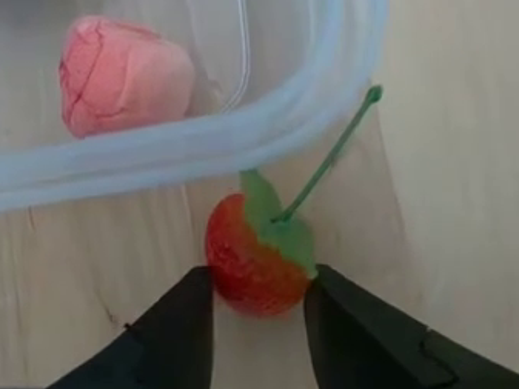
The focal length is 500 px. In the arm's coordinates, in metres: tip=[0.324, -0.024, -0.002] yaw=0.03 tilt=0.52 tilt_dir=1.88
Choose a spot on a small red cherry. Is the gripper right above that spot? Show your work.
Small red cherry: at (253, 268)
Where the gripper would land: (258, 285)
Gap right in the picture ≈ 0.000 m
Gap up in the picture ≈ 0.004 m
Picture right, in the arm's axes = (cos(yaw), sin(yaw)) = (cos(0.03), sin(0.03)) = (1.000, 0.030)
Picture up, in the arm's axes = (-sin(yaw), cos(yaw)) = (-0.030, 1.000)
Move = gap right · picture right + gap up · picture up = 0.000 · (1.000, 0.030) + 0.004 · (-0.030, 1.000) = (0.000, 0.004) m
Goal = tip + move = (0.324, -0.024) + (0.000, 0.004) = (0.324, -0.020) m
Length of the move = √(0.000² + 0.004²) = 0.004 m
Lined up (within 0.02 m)? 0.004 < 0.02, so yes
